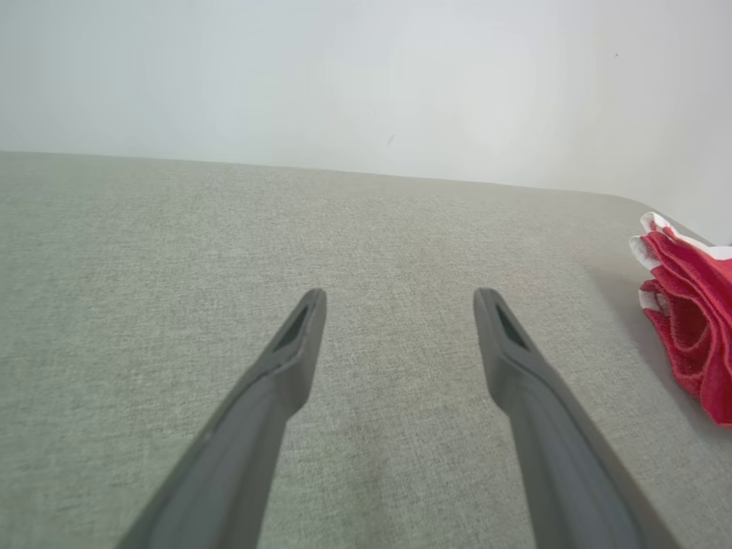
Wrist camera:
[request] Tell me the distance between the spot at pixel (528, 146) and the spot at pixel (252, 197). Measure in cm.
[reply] 54 cm
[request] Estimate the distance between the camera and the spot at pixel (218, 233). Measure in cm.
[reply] 24 cm
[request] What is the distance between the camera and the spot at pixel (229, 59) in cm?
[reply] 44 cm
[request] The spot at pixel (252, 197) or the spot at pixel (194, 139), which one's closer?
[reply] the spot at pixel (252, 197)
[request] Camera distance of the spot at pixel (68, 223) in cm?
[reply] 22 cm
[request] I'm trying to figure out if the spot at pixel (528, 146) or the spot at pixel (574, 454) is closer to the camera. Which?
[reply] the spot at pixel (574, 454)
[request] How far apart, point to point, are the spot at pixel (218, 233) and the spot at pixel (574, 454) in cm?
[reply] 23 cm
